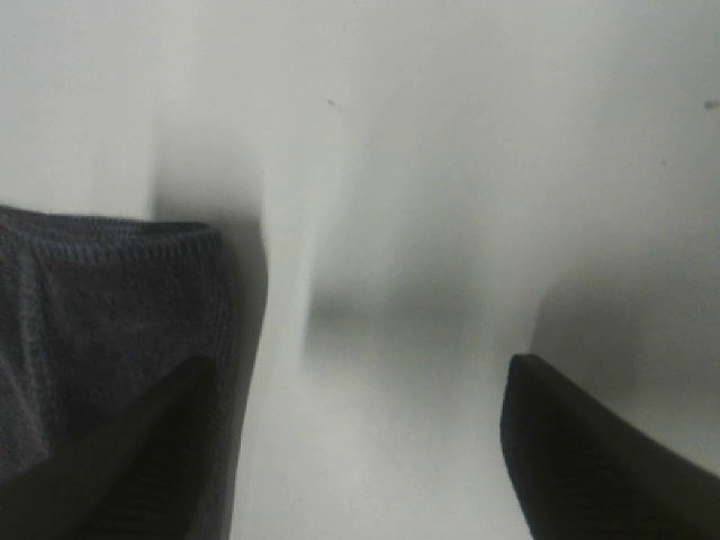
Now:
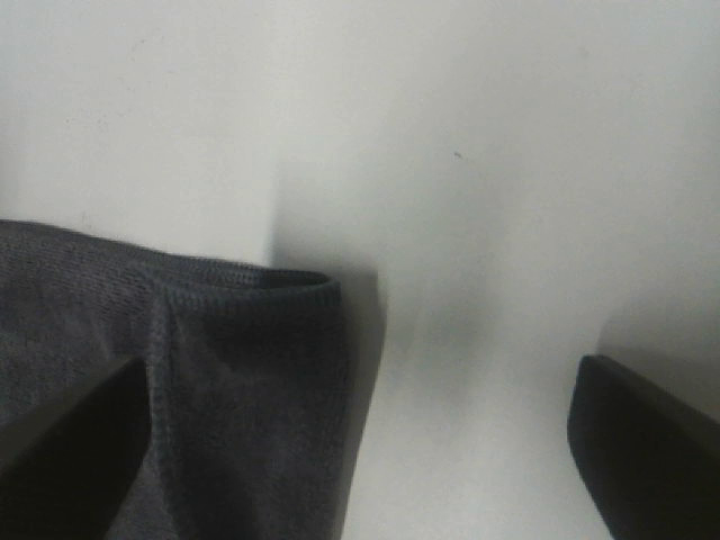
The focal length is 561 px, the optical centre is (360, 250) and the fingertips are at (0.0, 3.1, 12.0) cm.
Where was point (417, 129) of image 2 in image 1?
[292, 78]
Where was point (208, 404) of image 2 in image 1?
[91, 356]
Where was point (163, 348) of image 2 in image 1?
[35, 302]
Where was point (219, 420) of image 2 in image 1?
[104, 371]
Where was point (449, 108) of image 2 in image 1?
[321, 56]
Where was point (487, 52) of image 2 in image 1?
out of view
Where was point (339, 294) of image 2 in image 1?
[219, 240]
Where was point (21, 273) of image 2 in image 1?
out of view
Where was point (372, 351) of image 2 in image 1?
[258, 293]
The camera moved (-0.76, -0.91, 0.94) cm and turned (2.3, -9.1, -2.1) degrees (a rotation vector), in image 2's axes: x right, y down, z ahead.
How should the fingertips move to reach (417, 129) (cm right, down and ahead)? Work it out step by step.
Same point in image 1: (292, 78)
Lens distortion: small
With the camera's turn undone = (292, 78) rotated by (-2.3, 9.1, 2.1) degrees = (388, 103)
Shift in x = 388 − 417 = -29 px
Pixels from centre = 388 − 360 = 28 px
Depth = (focal length × move right − pixels from centre × move ahead) / shift = (561 × (-0.76) − 28 × 0.94) / (-29) = (-426.36 − 26.32) / (-29) = -452.68 / (-29) = 15.6 cm
Right of the camera = (x − centre x) × depth / focal length = (417 − 360) × 15.6 / 561 = 1.6 cm
Down from the camera = (y − centre y) × depth / focal length = (129 − 250) × 15.6 / 561 = -3.4 cm
Offset = (right, down, depth) − fingertips = (1.6, -3.4, 15.6) − (0.0, 3.1, 12.0) = (1.6, -6.5, 3.6) cm
If I closed now, would that point be between the fingertips? no
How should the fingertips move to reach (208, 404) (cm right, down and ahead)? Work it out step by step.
Same point in image 1: (91, 356)
Lens distortion: small
With the camera's turn undone = (91, 356) rotated by (-2.3, 9.1, 2.1) degrees = (188, 365)
Shift in y = 365 − 404 = -39 px
Pixels from centre = 365 − 250 = 115 px
Depth = (focal length × move down − pixels from centre × move ahead) / shift = (561 × (-0.91) − 115 × 0.94) / (-39) = (-510.51 − 108.1) / (-39) = -618.61 / (-39) = 15.9 cm
Right of the camera = (x − centre x) × depth / focal length = (208 − 360) × 15.9 / 561 = -4.3 cm
Down from the camera = (y − centre y) × depth / focal length = (404 − 250) × 15.9 / 561 = 4.4 cm
Offset = (right, down, depth) − fingertips = (-4.3, 4.4, 15.9) − (0.0, 3.1, 12.0) = (-4.3, 1.3, 3.9) cm
If I closed now, would that point be between the fingertips? no
